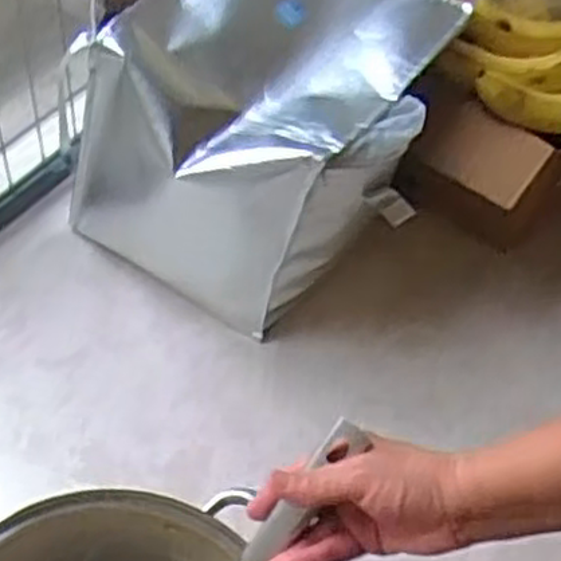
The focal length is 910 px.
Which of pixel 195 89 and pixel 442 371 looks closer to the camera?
pixel 195 89

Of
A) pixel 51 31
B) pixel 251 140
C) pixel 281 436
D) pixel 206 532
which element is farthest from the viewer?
pixel 51 31

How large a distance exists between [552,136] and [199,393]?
0.460 m

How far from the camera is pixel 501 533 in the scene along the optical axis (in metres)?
0.541

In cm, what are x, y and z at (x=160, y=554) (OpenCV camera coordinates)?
(-10.8, 24.6, 79.4)

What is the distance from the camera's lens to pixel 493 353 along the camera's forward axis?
104.0 cm

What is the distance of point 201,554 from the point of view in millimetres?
755

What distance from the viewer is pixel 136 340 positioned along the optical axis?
3.320ft

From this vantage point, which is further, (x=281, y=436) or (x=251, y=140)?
(x=281, y=436)

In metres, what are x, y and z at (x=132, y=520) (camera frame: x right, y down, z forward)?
(-0.122, 0.197, 0.732)

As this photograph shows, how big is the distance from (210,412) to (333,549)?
42.0 cm

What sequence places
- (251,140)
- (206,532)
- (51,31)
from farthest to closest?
(51,31) > (251,140) > (206,532)

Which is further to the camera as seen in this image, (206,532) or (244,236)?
(244,236)

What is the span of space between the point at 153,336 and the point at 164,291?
0.057 meters

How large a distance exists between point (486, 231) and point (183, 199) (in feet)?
1.294

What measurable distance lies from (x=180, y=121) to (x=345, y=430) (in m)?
0.424

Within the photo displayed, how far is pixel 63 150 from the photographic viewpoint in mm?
1091

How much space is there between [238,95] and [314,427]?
35.7cm

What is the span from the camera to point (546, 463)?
0.514 meters

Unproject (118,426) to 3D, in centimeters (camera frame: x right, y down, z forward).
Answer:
(-17.3, 15.6, 95.4)

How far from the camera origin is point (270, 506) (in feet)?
1.903

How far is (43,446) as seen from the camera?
93.2cm

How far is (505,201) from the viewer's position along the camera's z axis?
0.969m
